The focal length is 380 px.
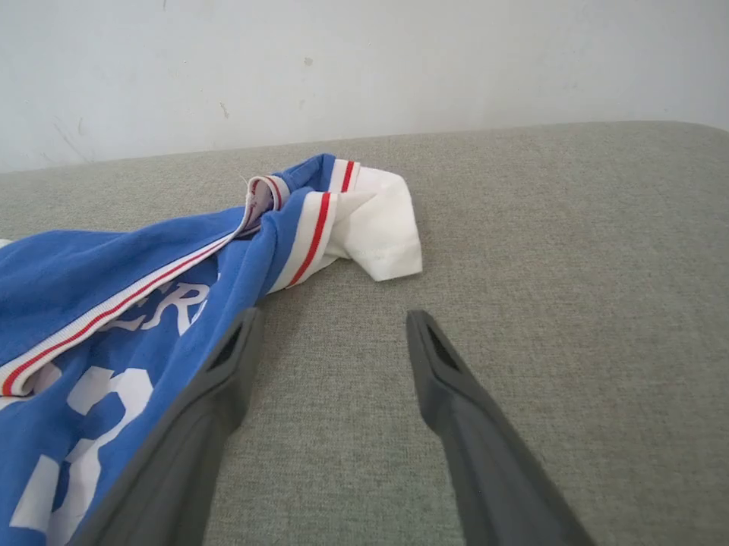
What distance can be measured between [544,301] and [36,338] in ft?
0.86

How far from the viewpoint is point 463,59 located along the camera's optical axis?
438mm

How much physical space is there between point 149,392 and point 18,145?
622mm

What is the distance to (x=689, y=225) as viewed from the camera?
0.25m

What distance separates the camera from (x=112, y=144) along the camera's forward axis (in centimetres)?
52.7

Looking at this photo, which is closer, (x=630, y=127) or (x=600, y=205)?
(x=600, y=205)

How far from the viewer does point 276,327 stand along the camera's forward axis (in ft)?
0.65

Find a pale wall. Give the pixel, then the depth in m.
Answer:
(307, 61), 0.442 m

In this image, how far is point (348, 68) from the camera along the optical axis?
448 mm

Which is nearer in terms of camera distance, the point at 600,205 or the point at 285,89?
the point at 600,205

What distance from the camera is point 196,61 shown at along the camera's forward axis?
0.44 metres

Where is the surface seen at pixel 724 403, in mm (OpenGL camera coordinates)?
(156, -57, -168)

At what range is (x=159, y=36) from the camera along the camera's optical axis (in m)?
0.42

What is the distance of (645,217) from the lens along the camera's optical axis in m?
0.26

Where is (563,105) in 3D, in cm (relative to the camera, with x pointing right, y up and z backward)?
(24.2, 20.6, -47.2)

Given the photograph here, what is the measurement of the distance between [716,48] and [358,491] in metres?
0.58

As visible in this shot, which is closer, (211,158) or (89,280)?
(89,280)

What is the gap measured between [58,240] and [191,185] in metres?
0.13
